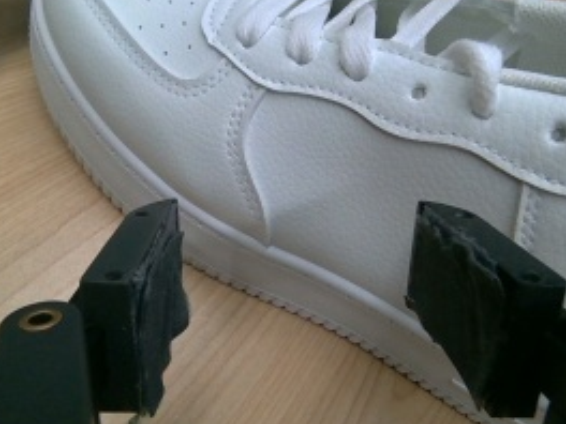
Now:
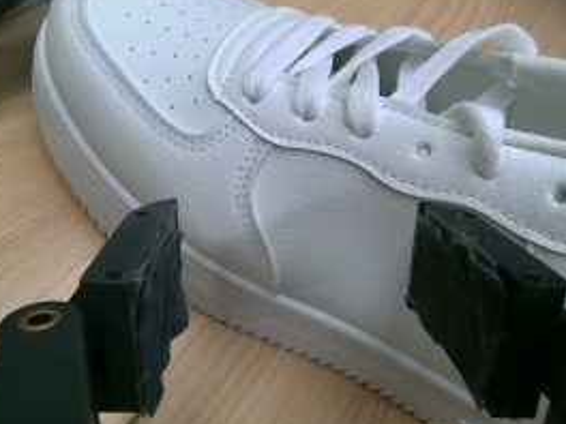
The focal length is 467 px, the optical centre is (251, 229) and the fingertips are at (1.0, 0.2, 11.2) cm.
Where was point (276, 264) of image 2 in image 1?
[268, 213]
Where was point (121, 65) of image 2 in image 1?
[115, 10]
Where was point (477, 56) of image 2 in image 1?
[479, 1]
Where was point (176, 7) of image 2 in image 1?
out of view
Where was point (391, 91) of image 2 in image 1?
[389, 35]
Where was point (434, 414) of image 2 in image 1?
[427, 375]
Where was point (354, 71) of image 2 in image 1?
[352, 16]
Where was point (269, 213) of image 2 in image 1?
[260, 159]
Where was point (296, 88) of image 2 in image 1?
[291, 32]
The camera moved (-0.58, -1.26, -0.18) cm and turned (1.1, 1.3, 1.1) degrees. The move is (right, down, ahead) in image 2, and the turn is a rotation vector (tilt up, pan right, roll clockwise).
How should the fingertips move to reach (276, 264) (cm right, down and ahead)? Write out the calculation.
In image 1: (268, 213)
Lens distortion: small
With the camera's turn undone = (268, 213) rotated by (-1.1, -1.3, -1.1) degrees = (257, 222)
Shift in y = 222 - 264 = -42 px
Pixels from centre = 222 - 229 = -7 px
Depth = (focal length * move down - pixels from centre * move ahead) / shift = (467 * (-1.26) - (-7) * (-0.18)) / (-42) = (-588.42 - 1.26) / (-42) = -589.68 / (-42) = 14.0 cm
Right of the camera = (x - centre x) * depth / focal length = (276 - 251) * 14.0 / 467 = 0.7 cm
Down from the camera = (y - centre y) * depth / focal length = (264 - 229) * 14.0 / 467 = 1.0 cm
From the fingertips = (right, down, depth) - fingertips = (0.7, 1.0, 14.0) - (1.0, 0.2, 11.2) = (-0.3, 0.8, 2.8) cm
Between the fingers? no
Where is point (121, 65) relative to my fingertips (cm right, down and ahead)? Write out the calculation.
In image 1: (115, 10)
Lens distortion: small
With the camera's turn undone = (115, 10) rotated by (-1.1, -1.3, -1.1) degrees = (101, 22)
Shift in y = 22 - 65 = -43 px
Pixels from centre = 22 - 229 = -207 px
Depth = (focal length * move down - pixels from centre * move ahead) / shift = (467 * (-1.26) - (-207) * (-0.18)) / (-43) = (-588.42 - 37.26) / (-43) = -625.68 / (-43) = 14.6 cm
Right of the camera = (x - centre x) * depth / focal length = (121 - 251) * 14.6 / 467 = -4.1 cm
Down from the camera = (y - centre y) * depth / focal length = (65 - 229) * 14.6 / 467 = -5.1 cm
From the fingertips = (right, down, depth) - fingertips = (-4.1, -5.1, 14.6) - (1.0, 0.2, 11.2) = (-5.1, -5.3, 3.4) cm
Between the fingers? no
